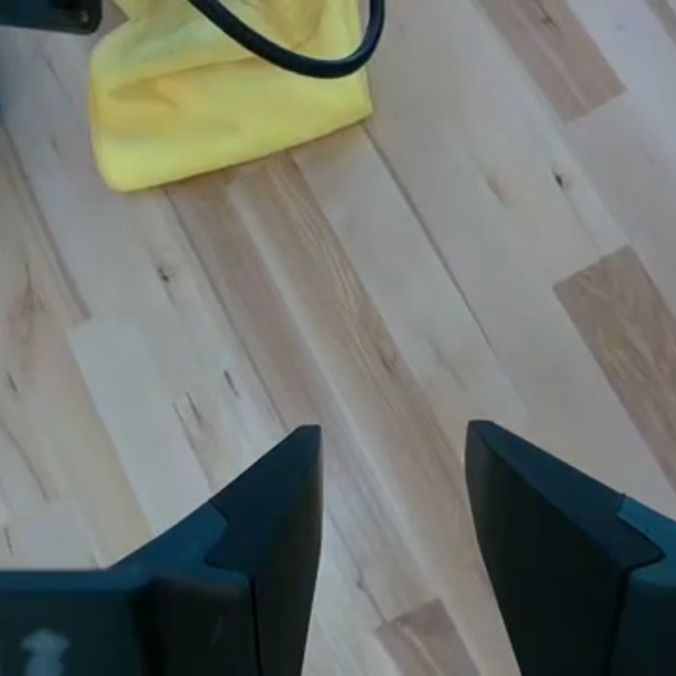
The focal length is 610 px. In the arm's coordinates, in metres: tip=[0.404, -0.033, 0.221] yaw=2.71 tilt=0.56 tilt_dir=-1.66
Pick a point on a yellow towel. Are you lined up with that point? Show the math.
Yellow towel: at (198, 109)
Where the gripper would land: (440, 452)
Gap right in the picture ≈ -0.130 m
Gap up in the picture ≈ 0.194 m
Picture right, in the arm's axes = (cos(yaw), sin(yaw)) = (cos(2.71), sin(2.71)) = (-0.908, 0.418)
Picture up, in the arm's axes = (-sin(yaw), cos(yaw)) = (-0.418, -0.908)
Move = gap right * picture right + gap up * picture up = -0.130 * (-0.908, 0.418) + 0.194 * (-0.418, -0.908) = (0.037, -0.230) m
Goal = tip + move = (0.404, -0.033) + (0.037, -0.230) = (0.441, -0.263) m
Distance to move = sqrt(0.037^2 + (-0.230)^2) = 0.233 m
Lined up (within 0.02 m)? 0.233 >= 0.02, so no
